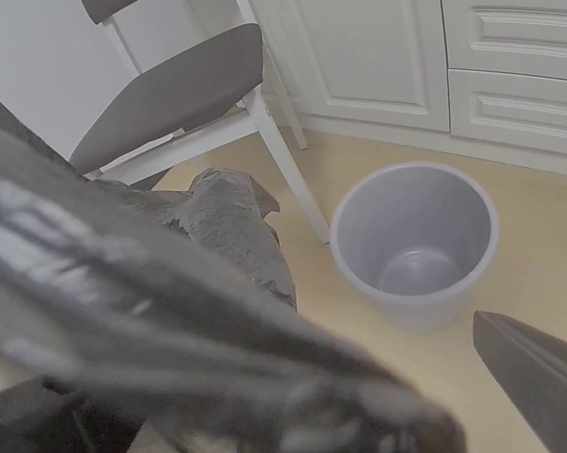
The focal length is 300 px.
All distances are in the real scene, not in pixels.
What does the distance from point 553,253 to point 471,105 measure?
1.173 feet

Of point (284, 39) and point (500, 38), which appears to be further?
point (284, 39)

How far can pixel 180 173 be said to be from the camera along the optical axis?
1.15 metres

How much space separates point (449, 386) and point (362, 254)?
278 mm

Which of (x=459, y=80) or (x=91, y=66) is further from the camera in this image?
(x=91, y=66)

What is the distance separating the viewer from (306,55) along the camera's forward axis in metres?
0.69

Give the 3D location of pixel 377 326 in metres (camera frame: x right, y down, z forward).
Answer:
(0.176, 0.196, 0.556)

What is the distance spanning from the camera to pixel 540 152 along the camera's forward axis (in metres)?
0.51

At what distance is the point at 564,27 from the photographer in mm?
279

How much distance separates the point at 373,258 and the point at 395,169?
0.630 ft

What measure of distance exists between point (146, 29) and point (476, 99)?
3.045 ft

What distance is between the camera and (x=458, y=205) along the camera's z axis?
41.8 centimetres

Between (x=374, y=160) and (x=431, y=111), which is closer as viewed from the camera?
(x=431, y=111)

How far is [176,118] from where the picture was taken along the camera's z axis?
40.4cm

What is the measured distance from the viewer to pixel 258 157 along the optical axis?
1.00 m

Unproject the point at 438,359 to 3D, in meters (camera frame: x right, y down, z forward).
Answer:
(0.261, 0.244, 0.473)

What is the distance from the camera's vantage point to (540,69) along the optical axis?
36.6 centimetres

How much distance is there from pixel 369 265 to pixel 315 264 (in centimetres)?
16.0

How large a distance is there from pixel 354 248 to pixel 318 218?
6.89 inches

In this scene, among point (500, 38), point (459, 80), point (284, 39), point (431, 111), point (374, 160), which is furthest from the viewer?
point (374, 160)

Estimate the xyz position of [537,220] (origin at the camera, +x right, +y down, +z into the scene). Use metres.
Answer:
(0.530, 0.009, 0.500)

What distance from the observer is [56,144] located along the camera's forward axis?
86.6 centimetres

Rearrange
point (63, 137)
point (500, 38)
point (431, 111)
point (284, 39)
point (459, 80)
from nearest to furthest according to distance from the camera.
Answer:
1. point (500, 38)
2. point (459, 80)
3. point (431, 111)
4. point (284, 39)
5. point (63, 137)
